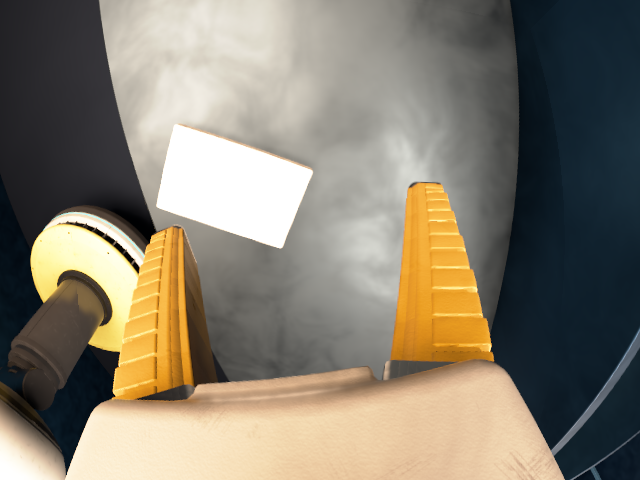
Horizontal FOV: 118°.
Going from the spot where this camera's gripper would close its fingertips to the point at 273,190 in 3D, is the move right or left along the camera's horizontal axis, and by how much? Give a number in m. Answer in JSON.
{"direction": "left", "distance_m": 0.022}

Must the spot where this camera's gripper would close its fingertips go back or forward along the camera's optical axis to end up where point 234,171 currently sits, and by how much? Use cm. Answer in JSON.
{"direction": "forward", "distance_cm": 5.2}

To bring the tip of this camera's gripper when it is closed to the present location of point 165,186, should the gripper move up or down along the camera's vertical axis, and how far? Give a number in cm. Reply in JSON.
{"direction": "up", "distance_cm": 3.4}

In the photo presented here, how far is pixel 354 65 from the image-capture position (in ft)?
0.652

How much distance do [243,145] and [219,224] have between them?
0.066m

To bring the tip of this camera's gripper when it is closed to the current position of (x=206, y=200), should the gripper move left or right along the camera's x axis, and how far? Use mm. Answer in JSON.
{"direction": "left", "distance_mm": 75}

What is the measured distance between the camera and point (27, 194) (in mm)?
791

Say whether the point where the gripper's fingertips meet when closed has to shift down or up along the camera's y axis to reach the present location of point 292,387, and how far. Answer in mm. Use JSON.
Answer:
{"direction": "down", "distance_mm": 36}

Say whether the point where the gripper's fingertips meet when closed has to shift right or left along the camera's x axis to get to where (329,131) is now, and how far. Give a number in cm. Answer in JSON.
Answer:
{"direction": "right", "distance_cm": 2.0}

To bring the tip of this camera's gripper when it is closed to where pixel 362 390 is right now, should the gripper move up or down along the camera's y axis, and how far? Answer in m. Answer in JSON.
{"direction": "down", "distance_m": 0.033}

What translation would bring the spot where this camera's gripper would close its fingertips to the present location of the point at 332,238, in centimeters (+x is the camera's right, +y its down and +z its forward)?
(2.3, 0.7, 9.4)

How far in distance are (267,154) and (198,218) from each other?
0.249 feet

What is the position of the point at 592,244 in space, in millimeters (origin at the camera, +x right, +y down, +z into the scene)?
(191, 3, 160)

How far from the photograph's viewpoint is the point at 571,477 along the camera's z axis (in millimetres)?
238

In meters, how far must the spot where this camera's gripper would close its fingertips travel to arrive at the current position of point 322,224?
0.089

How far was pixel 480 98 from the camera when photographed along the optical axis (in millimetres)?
212

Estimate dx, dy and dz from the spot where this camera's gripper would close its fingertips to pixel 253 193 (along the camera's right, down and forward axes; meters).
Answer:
(-0.037, -0.027, 0.061)

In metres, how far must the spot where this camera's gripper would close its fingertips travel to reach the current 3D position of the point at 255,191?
0.076

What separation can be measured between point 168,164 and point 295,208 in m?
0.104

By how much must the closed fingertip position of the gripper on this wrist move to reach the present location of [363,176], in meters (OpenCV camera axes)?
(0.047, -0.042, 0.071)
